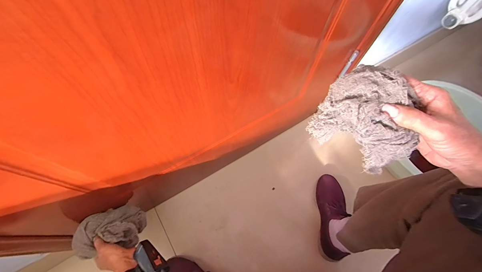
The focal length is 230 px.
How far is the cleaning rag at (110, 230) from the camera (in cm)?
50.7
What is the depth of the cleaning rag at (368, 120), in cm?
27.6
